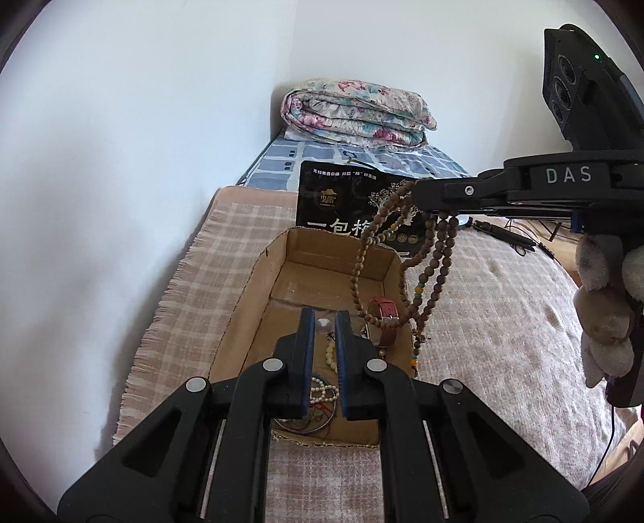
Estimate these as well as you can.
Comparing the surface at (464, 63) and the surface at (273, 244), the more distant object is the surface at (464, 63).
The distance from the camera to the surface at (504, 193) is 0.084 m.
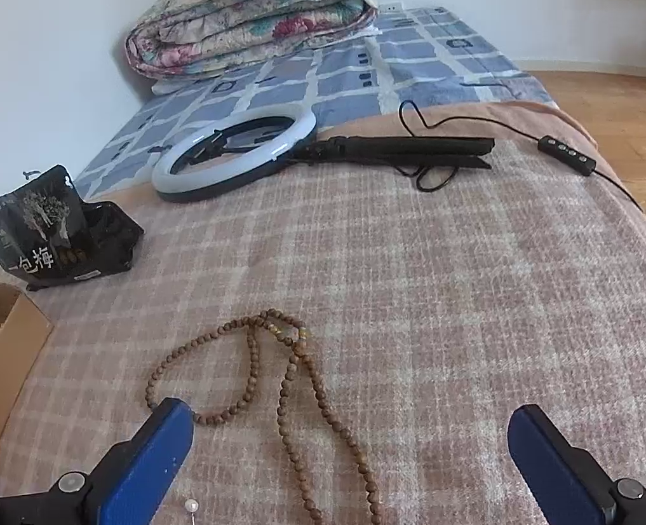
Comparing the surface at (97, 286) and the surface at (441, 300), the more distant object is the surface at (97, 286).
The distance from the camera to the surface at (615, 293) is 0.227 m.
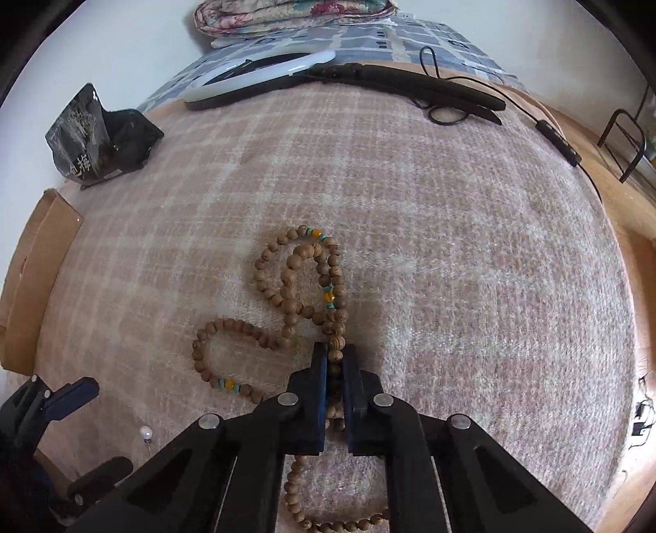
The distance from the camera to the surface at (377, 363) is 0.113 m.
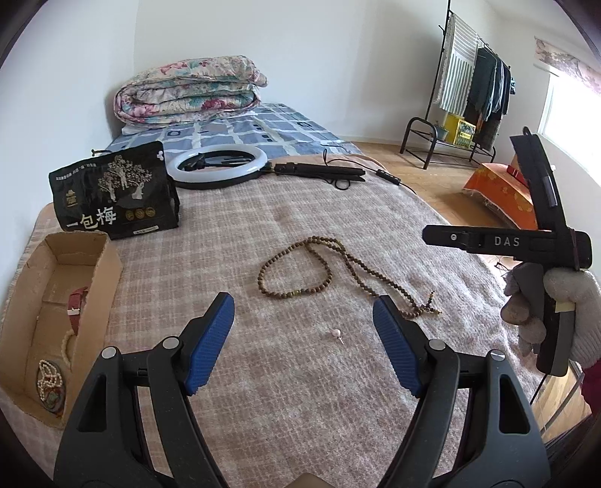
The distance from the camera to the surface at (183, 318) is 0.229 m.
